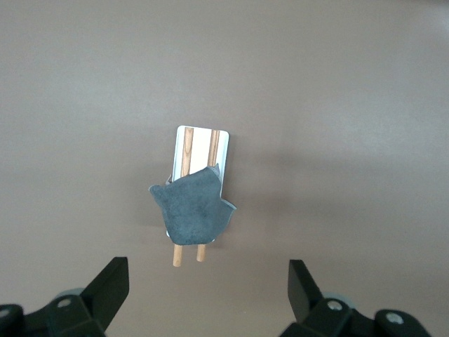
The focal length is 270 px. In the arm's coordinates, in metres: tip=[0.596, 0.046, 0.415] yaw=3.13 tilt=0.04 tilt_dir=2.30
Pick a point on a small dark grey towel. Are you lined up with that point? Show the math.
Small dark grey towel: pixel (197, 215)
Spot straight below the gripper: (216, 187)
Offset right in the image ~ -0.033 m
Offset up in the image ~ -0.045 m
Image right, in the arm's axes = (cos(yaw), sin(yaw)) = (cos(3.13), sin(3.13)) = (-1.000, 0.012)
Image up, in the arm's axes = (-sin(yaw), cos(yaw)) = (-0.012, -1.000)
Move = offset right * image right + offset up * image up = -0.033 * (-1.000, 0.012) + (-0.045) * (-0.012, -1.000) = (0.034, 0.045) m
Target = tip + move = (0.596, 0.046) + (0.034, 0.045) = (0.630, 0.091) m
Distance to move = sqrt(0.034**2 + 0.045**2) = 0.056 m
Lined up (within 0.02 m)? 0.056 >= 0.02, so no
